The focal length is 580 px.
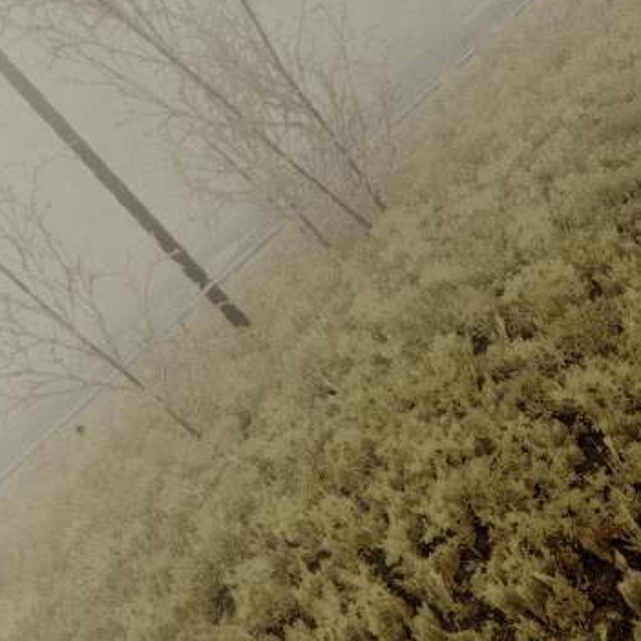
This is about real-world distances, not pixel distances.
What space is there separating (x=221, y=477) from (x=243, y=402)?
1757mm

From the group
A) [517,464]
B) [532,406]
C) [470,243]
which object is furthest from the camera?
[470,243]

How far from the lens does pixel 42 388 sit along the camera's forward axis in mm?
22425

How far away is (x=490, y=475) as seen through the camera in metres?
4.57

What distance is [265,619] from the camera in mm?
5404

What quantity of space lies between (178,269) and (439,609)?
19.6 meters

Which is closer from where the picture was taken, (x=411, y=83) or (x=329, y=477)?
(x=329, y=477)

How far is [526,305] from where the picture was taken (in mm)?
6555

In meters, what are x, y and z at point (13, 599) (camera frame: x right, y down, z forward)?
(-4.93, 4.48, 9.18)

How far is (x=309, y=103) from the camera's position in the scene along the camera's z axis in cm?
1037

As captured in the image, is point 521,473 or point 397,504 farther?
point 397,504

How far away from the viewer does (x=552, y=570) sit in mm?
4073

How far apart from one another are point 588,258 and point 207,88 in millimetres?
6454

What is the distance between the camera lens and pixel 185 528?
7245 millimetres

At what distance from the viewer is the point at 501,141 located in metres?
10.1

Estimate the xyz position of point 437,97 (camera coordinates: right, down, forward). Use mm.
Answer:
(3039, -5837, 15473)

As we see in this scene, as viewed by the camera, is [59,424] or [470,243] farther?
[59,424]

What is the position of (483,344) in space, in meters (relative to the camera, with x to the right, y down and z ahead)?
(1.89, 0.28, 6.90)

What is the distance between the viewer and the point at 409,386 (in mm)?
6302

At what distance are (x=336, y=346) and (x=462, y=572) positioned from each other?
417cm

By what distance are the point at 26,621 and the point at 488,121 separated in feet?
38.6

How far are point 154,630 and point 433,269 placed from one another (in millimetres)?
5469

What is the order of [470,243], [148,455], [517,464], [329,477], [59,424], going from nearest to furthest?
[517,464] < [329,477] < [470,243] < [148,455] < [59,424]
